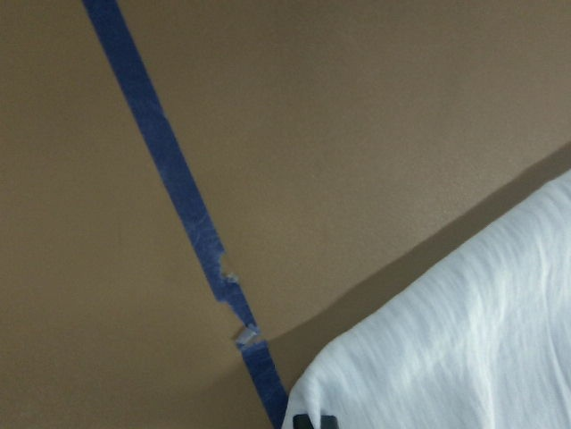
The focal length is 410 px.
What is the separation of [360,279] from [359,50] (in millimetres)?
88

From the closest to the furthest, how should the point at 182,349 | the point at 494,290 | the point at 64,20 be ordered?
the point at 64,20
the point at 182,349
the point at 494,290

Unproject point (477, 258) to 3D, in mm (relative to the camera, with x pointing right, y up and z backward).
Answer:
(80, -17, -174)

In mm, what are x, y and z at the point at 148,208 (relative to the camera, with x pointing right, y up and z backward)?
(-48, 3, -145)

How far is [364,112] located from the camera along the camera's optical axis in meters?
0.159

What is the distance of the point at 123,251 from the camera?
5.70 inches

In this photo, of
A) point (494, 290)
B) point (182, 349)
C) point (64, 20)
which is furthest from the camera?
point (494, 290)

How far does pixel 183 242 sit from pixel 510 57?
5.95 inches

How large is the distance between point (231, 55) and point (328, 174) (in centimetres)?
5.5

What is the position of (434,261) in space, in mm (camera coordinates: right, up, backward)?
(62, -18, -173)

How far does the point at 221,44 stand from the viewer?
14.4 cm

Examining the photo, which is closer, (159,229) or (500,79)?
(159,229)

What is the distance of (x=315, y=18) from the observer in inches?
5.92

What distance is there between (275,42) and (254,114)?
1.05 inches

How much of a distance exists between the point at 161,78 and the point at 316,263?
0.087 metres

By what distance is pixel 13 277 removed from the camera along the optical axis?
0.138 meters

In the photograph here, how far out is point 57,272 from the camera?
0.462ft

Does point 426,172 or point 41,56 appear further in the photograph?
point 426,172

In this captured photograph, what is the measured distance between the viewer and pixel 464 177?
6.77 inches

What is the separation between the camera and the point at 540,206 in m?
0.180

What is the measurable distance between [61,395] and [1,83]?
107 mm

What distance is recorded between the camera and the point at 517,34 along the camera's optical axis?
170 millimetres

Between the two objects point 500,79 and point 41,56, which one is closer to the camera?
point 41,56
